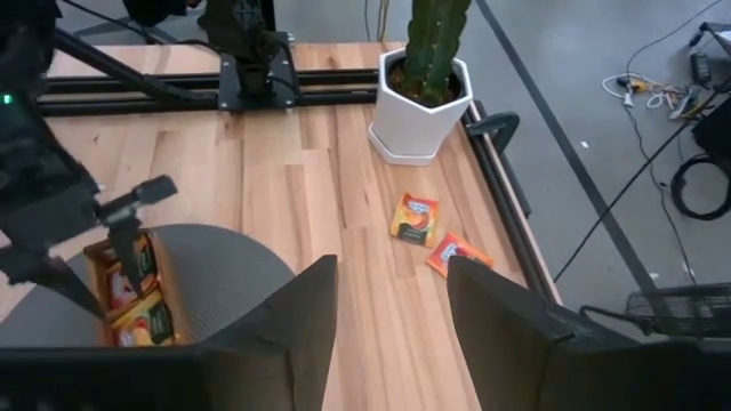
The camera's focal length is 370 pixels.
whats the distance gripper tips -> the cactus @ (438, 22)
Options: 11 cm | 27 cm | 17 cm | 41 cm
41 cm
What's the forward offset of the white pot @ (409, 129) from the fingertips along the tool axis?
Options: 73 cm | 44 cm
44 cm
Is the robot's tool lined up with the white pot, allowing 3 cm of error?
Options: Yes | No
No
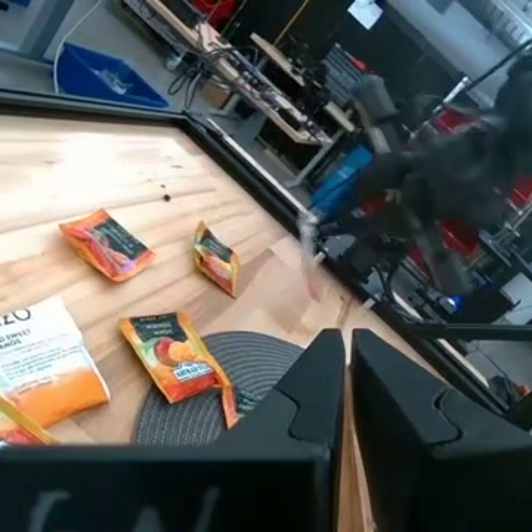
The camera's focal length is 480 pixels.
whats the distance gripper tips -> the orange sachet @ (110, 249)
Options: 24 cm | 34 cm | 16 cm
34 cm
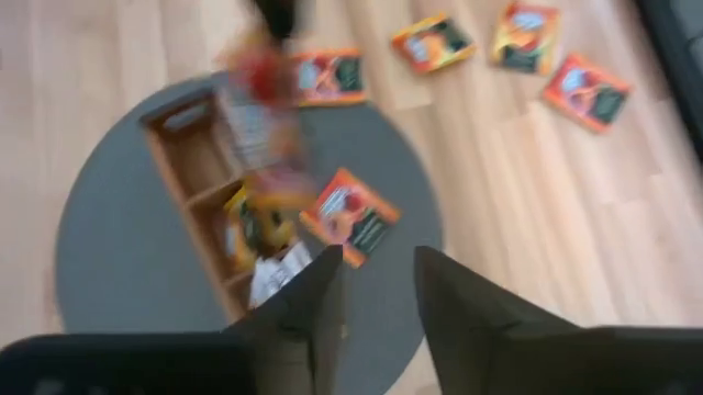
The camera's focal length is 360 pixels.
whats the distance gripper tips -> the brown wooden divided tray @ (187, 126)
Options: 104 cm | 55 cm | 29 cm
29 cm
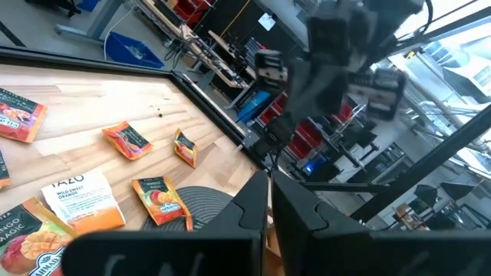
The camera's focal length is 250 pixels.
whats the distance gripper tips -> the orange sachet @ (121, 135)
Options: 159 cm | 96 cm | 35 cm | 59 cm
35 cm
